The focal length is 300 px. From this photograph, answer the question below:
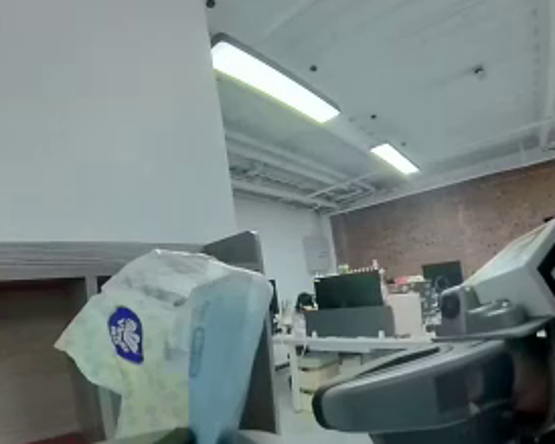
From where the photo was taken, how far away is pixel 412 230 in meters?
5.395

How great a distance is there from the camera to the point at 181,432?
80mm

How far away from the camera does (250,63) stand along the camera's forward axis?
5.393 feet

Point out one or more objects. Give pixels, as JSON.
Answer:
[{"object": "pack", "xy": [159, 333]}]

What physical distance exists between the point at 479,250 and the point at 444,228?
67.4cm

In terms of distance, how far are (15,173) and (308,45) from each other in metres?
2.379

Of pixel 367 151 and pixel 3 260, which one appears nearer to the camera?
pixel 3 260

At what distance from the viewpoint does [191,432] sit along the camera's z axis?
0.268ft

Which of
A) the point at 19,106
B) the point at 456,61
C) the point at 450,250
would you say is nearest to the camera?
the point at 19,106

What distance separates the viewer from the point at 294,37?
2153 millimetres

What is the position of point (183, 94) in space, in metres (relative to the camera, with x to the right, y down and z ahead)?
(-0.182, -0.268, 0.604)

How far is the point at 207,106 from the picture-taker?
64.9cm

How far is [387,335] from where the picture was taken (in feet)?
7.950

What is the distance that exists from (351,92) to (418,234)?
3.303 m

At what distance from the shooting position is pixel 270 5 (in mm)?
1842

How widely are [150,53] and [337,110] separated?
190.9 centimetres

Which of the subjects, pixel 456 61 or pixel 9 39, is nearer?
pixel 9 39

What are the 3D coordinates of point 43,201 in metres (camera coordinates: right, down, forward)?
(-0.308, -0.041, 0.339)
